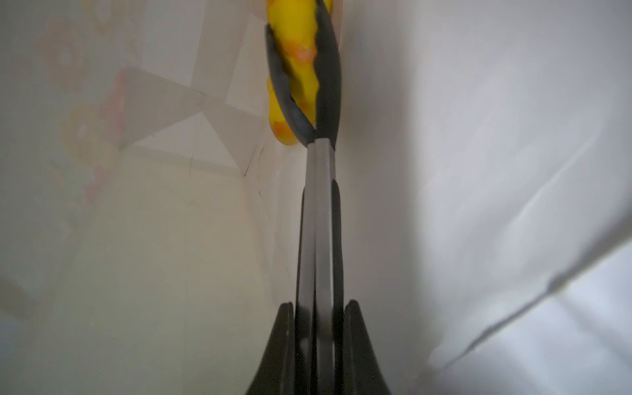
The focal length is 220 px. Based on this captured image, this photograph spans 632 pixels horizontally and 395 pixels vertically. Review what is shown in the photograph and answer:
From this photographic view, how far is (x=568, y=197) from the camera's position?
98 mm

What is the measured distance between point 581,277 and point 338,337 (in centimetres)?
11.2

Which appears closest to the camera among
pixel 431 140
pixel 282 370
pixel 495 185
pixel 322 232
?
pixel 282 370

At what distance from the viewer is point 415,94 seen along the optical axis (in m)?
0.14

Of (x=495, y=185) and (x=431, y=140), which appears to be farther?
(x=431, y=140)

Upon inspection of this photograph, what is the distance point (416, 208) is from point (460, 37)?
0.305 feet

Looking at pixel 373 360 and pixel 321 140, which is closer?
pixel 373 360

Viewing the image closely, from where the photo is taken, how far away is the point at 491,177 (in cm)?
11.6

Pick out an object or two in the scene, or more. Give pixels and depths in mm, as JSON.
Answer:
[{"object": "ridged yellow roll", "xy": [303, 78], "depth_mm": 134}]

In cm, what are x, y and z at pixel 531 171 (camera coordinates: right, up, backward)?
(10.0, 0.8, -10.5)

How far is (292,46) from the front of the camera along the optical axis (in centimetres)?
13.4

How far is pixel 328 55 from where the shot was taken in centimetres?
11.9

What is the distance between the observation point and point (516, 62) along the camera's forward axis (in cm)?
10.5

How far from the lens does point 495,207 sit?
0.12 m

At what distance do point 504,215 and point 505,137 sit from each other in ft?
0.12

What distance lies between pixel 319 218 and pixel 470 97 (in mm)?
102

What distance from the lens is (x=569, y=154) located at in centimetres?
9.6

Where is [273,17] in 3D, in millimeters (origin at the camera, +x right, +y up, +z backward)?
(-30, 101, -138)
